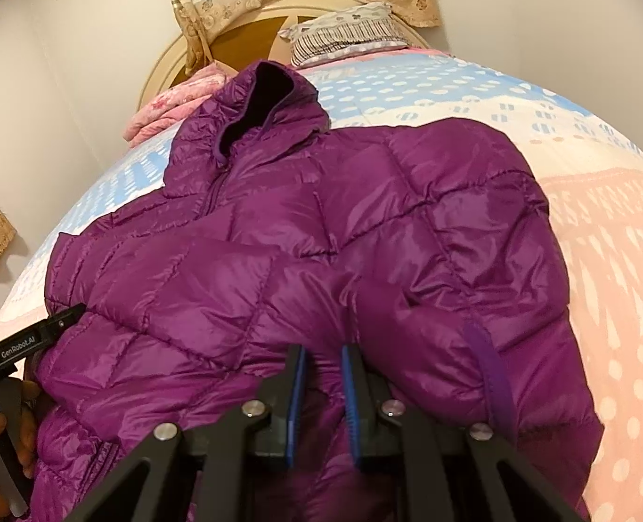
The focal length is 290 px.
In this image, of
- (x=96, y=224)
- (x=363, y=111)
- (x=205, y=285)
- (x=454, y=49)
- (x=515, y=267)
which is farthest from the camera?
(x=454, y=49)

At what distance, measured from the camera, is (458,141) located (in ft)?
0.493

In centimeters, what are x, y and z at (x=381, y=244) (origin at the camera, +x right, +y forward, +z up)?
(2.7, 13.1, 0.8)

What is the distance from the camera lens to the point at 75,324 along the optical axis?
0.503 feet

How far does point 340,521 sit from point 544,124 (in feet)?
1.304

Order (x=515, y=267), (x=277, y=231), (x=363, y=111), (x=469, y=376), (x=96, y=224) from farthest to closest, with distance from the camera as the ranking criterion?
(x=363, y=111) > (x=96, y=224) > (x=277, y=231) > (x=515, y=267) > (x=469, y=376)

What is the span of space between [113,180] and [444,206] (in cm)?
93.7

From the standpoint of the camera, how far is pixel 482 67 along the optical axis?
1.779 feet

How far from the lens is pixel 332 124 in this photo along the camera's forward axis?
0.347 meters

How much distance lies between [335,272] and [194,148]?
0.310 m

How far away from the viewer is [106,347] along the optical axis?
0.125 metres

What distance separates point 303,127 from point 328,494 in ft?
1.074

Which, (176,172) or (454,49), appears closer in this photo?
(176,172)

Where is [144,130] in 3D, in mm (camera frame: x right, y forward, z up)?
(-843, 1099, 644)

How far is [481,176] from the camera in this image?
12.5 centimetres

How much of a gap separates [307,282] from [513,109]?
36.7cm

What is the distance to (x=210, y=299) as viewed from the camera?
130 mm

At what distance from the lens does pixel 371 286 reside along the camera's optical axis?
11.7cm

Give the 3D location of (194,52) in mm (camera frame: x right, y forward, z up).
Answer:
(-727, 1226, 1226)

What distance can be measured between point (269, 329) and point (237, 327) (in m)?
0.015

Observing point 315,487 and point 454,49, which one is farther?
point 454,49

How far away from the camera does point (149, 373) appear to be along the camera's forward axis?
0.369ft
